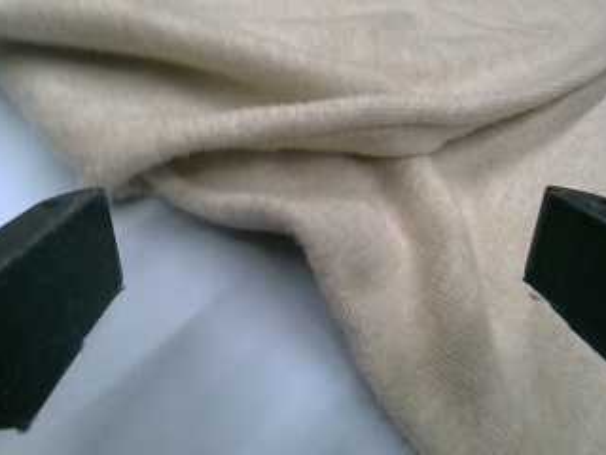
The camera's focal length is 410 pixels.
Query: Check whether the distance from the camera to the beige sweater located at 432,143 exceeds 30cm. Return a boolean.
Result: False
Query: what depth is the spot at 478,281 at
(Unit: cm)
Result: 10.9cm.
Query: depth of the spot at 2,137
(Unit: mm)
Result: 136mm.
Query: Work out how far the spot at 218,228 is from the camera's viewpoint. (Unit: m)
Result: 0.118m.
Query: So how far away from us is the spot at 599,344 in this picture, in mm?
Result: 73mm.
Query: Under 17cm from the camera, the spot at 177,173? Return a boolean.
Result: True
